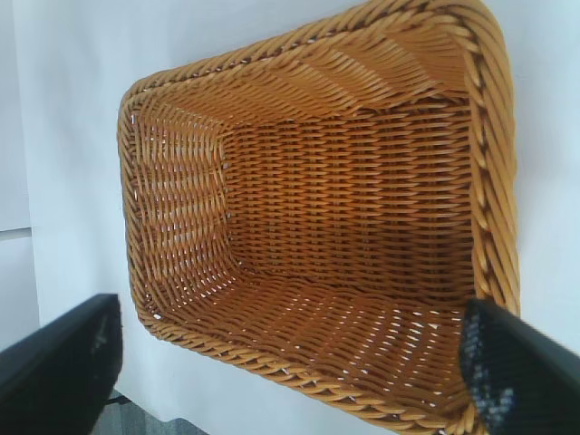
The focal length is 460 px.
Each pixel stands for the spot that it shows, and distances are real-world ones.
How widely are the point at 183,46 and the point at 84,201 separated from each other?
27.8 cm

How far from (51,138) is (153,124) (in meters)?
0.362

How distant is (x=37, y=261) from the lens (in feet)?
2.350

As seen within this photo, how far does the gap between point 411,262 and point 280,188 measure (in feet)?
0.383

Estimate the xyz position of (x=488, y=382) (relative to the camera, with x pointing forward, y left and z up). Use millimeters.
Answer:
(107, -44, -40)

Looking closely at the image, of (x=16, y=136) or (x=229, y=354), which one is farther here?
(x=16, y=136)

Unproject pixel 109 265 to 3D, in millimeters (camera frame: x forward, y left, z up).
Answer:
(563, 230, -69)

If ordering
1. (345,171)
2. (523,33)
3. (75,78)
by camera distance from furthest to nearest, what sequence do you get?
(75,78) > (345,171) > (523,33)

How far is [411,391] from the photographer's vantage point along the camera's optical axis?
0.220 metres

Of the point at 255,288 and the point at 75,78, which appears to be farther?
the point at 75,78

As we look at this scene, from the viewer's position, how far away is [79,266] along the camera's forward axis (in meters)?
0.619

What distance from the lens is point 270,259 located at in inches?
14.37

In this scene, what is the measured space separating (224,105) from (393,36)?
15.4 centimetres

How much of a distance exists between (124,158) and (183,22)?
0.148 metres

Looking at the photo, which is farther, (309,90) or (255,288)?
(255,288)

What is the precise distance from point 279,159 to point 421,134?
116 mm

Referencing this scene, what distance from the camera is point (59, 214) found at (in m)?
0.642

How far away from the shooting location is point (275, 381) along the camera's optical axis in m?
0.262

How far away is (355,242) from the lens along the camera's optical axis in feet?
1.018

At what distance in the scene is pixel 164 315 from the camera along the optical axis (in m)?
0.350

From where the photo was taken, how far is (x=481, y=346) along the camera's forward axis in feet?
0.359

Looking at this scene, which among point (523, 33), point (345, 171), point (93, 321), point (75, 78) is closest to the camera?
point (93, 321)

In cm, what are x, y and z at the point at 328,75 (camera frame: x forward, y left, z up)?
(25.0, -1.7, 7.3)
